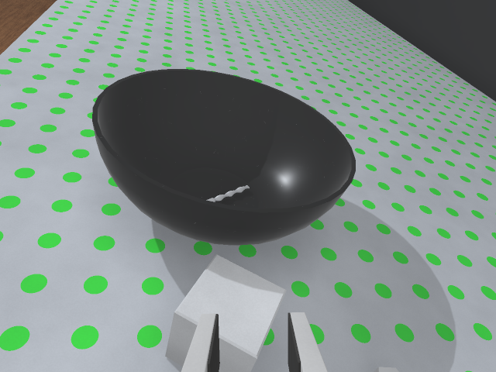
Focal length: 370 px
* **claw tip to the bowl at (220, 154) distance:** 0.211 meters
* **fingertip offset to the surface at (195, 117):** 0.051 meters to the left / 0.092 meters up / 0.202 meters forward
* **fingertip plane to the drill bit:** 0.155 meters
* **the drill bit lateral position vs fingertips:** 0.019 meters to the left
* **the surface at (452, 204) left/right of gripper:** right
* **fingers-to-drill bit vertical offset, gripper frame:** 0.030 meters up
